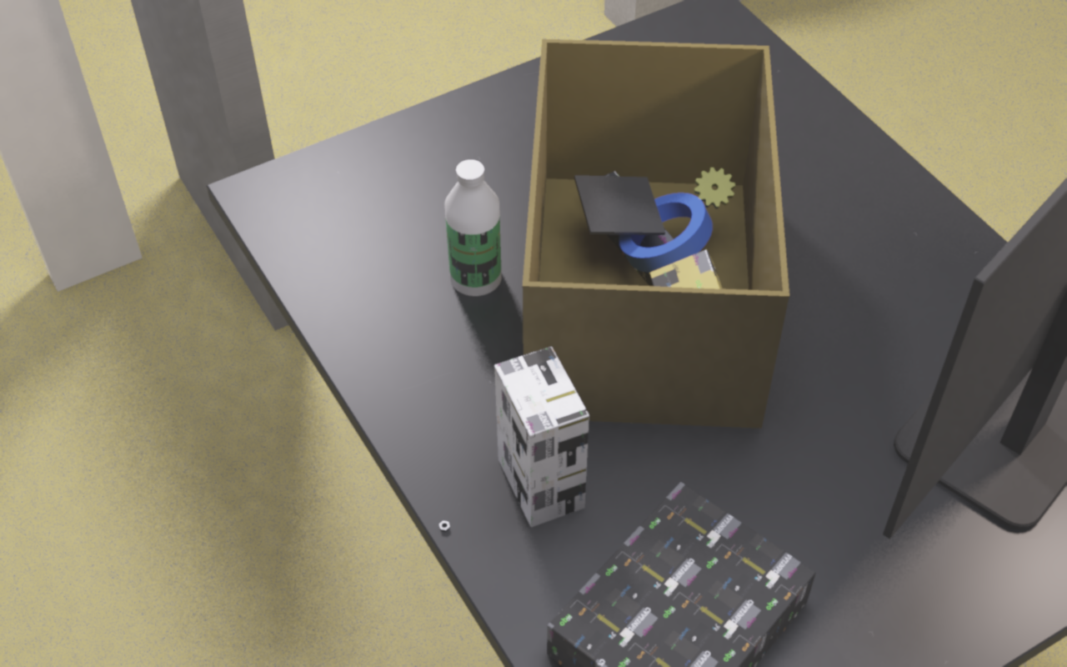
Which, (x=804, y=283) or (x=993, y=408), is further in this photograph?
(x=804, y=283)

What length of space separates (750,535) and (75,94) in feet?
5.544

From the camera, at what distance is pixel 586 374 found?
4.830 feet

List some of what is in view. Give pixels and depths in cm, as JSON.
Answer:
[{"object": "tile", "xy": [618, 205], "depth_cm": 161.8}, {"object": "bottle", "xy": [473, 232], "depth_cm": 156.9}]

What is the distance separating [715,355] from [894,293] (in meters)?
0.331

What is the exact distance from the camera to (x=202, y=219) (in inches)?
116.93

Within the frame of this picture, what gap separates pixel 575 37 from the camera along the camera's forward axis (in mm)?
3351

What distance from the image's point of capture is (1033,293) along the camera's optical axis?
3.903 feet

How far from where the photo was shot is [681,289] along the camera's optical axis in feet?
4.477

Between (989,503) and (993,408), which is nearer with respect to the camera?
(993,408)

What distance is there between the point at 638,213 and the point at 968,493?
1.567 feet

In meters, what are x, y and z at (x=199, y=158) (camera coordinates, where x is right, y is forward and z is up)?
(-0.651, 2.726, 0.341)

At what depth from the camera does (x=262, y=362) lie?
2.724m

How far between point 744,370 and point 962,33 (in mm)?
2203

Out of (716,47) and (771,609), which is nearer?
(771,609)

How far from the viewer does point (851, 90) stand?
10.584ft

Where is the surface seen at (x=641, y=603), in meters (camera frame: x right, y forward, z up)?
(0.102, 1.326, -0.256)

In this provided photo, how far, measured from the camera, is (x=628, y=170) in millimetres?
1755
